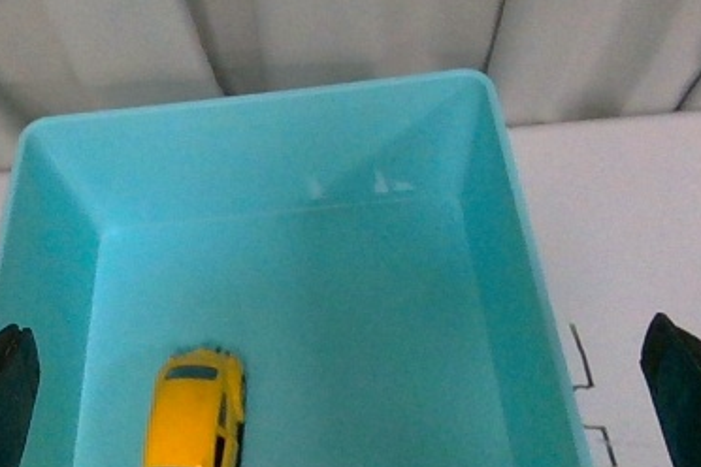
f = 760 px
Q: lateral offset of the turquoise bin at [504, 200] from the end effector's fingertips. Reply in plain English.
Lining my fingers up with the turquoise bin takes a sideways move of 103 millimetres right.
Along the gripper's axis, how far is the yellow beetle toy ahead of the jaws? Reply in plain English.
The approach depth from the fingertips to the yellow beetle toy is about 147 millimetres.
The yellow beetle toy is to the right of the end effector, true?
no
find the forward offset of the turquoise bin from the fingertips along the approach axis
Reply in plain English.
For the fingertips to be even with the turquoise bin, the arm must advance 214 millimetres.
